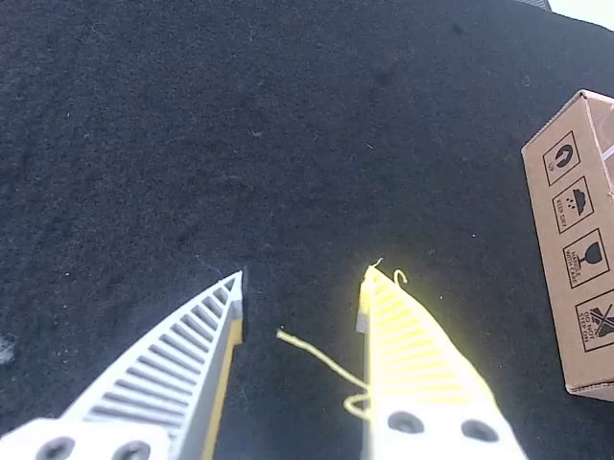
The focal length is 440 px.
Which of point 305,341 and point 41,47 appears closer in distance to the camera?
point 305,341

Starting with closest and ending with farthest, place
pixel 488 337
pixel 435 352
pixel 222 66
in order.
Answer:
pixel 435 352
pixel 488 337
pixel 222 66

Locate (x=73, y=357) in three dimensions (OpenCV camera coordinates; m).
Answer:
(-0.085, 0.051, 0.167)

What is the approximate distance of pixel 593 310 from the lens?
202 millimetres

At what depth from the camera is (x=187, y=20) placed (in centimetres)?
27.9

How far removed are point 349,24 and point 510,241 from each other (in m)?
0.186

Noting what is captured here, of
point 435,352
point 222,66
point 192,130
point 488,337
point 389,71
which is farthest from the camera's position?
point 389,71

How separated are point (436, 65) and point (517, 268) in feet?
0.512

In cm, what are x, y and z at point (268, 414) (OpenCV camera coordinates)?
(-1.1, 7.5, 17.3)

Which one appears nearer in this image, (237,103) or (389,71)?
(237,103)

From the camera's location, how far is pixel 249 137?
0.241 metres

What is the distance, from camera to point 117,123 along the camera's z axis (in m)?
0.226

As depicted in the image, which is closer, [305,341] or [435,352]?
[435,352]

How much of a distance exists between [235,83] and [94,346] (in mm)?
164

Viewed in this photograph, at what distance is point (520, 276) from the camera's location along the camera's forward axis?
0.764 feet

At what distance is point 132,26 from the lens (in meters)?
0.265

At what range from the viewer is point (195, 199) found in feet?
0.700

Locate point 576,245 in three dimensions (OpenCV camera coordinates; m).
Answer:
(0.140, 0.011, 0.220)

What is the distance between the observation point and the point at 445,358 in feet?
0.315

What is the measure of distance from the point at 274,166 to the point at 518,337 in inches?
5.89

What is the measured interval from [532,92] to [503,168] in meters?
0.087

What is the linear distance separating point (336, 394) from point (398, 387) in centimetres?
10.0

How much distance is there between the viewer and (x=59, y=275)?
0.181 metres
